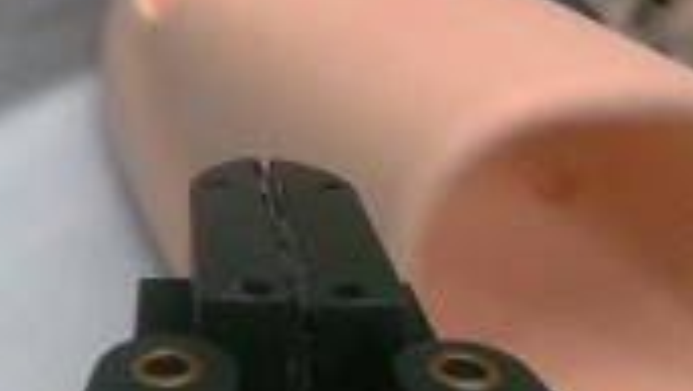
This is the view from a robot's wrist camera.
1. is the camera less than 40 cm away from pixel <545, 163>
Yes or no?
Yes.
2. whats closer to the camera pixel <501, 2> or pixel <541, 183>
Pixel <501, 2> is closer.
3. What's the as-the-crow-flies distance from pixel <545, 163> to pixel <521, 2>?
Just about 5.3 cm.
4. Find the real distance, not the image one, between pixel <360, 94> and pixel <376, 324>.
Around 4.8 cm, point to point.
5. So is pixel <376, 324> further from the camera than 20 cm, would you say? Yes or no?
No.
